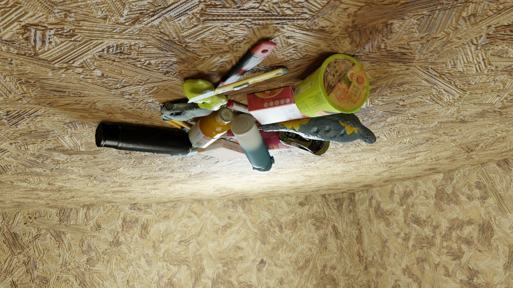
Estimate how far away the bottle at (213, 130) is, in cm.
91.5
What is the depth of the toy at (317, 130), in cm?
97.0
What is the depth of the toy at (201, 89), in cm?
73.7
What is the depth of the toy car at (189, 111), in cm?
82.4
